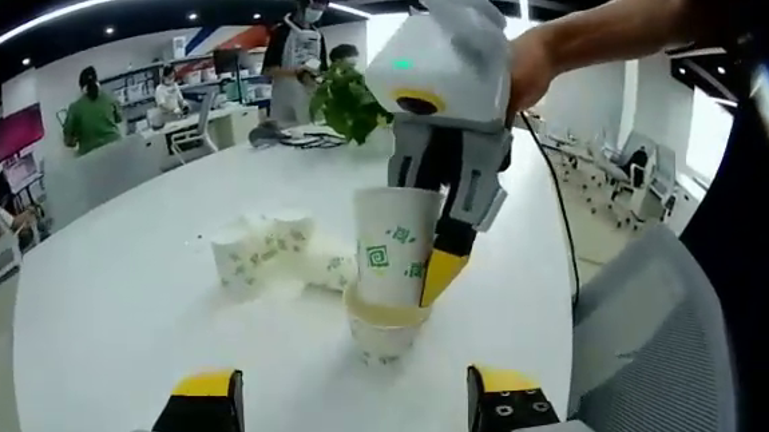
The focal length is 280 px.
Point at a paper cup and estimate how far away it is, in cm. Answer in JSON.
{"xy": [395, 217], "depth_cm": 19.0}
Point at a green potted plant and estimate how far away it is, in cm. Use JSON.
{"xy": [345, 100], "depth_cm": 73.0}
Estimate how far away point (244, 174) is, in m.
0.77
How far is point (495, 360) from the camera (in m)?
0.26
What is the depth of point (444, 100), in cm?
12.5
